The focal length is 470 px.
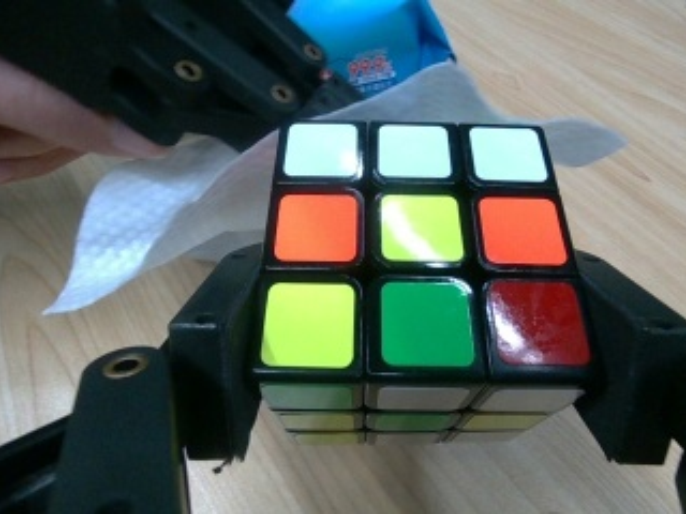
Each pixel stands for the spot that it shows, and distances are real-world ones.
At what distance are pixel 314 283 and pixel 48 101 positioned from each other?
0.279 feet

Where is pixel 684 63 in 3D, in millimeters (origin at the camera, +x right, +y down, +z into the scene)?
(228, -129, 299)

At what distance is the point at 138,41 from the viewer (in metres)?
0.10

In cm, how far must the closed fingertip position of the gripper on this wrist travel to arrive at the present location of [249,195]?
4.7

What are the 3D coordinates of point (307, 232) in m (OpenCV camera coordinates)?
(-0.005, -0.004, 0.074)

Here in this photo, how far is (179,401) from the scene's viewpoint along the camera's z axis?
0.208 feet

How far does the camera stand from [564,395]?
0.243ft

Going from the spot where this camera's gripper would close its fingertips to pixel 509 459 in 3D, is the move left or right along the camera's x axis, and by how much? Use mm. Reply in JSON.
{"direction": "right", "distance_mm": 45}

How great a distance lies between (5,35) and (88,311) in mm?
122

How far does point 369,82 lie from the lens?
252 millimetres

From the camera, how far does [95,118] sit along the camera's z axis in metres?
0.11

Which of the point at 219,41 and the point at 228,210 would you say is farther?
the point at 228,210

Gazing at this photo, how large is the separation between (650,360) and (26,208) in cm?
25.5

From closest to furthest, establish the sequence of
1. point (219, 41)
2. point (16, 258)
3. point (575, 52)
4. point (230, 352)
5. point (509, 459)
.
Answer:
1. point (230, 352)
2. point (219, 41)
3. point (509, 459)
4. point (16, 258)
5. point (575, 52)

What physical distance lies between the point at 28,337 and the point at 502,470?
0.19m

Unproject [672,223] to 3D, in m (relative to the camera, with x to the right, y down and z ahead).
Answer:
(0.162, -0.016, 0.222)

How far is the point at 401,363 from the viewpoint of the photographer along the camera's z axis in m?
0.07

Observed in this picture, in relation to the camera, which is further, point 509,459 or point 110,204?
point 509,459

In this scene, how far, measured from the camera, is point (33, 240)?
21.5cm

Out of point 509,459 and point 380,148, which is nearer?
point 380,148

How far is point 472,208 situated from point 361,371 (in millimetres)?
32

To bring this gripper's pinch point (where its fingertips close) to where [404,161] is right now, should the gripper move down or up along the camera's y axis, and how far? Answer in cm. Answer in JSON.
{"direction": "up", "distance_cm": 2.3}

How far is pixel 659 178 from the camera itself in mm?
239

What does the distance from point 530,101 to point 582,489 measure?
0.21m

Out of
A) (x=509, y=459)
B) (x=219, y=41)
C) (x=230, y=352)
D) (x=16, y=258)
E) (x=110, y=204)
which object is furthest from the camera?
(x=16, y=258)

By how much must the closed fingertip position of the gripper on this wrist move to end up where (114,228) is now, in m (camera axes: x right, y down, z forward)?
(-0.076, -0.014, 0.019)

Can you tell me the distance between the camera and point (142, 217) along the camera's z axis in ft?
0.43
